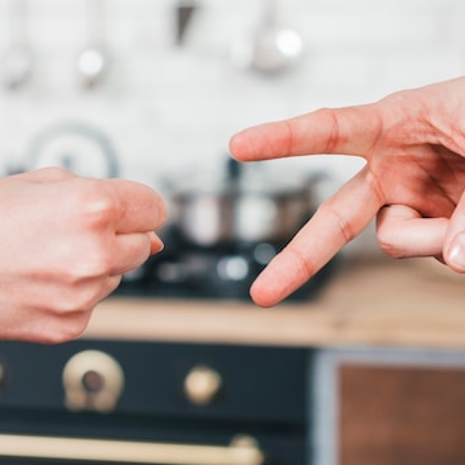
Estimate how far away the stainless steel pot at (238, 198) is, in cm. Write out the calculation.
Edge pixels: (171, 207), (317, 195)
Actual size ≈ 28.4 cm
Size in the image = √((317 - 171)² + (207 - 195)²) = 146 px
Focal length ≈ 940 px
Distance = focal length × actual size / size in the image = 940 × 28.4 / 146 = 182.8 cm
